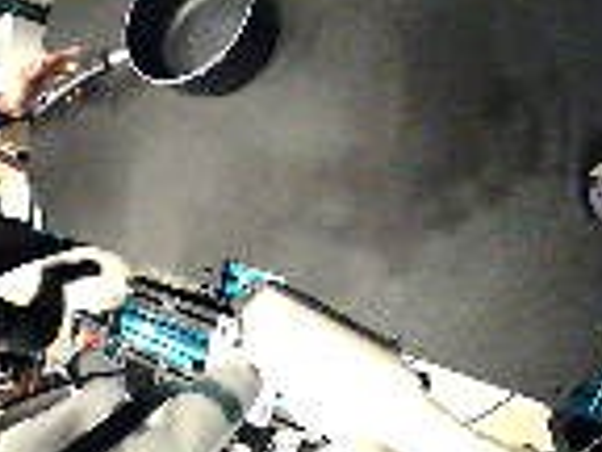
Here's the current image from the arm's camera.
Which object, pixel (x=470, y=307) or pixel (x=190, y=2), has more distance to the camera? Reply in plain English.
Looking at pixel (x=470, y=307) and pixel (x=190, y=2), the one further back is pixel (x=190, y=2).
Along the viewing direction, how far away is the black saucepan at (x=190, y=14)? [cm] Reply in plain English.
From the look of it, the black saucepan at (x=190, y=14) is 44.1 centimetres from the camera.
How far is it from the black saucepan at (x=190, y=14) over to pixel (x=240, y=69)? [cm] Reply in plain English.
Straight-line distance, the black saucepan at (x=190, y=14) to pixel (x=240, y=69): 17.0 centimetres.
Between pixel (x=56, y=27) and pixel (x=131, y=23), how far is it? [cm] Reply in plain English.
Pixel (x=56, y=27) lies at a distance from pixel (x=131, y=23) of about 39.0 centimetres.
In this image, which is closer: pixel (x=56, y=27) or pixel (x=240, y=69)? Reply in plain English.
In the comparison between pixel (x=56, y=27) and pixel (x=240, y=69), the closer to the camera is pixel (x=240, y=69).
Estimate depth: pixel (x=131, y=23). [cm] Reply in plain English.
Pixel (x=131, y=23) has a depth from the camera of 38.3 centimetres.
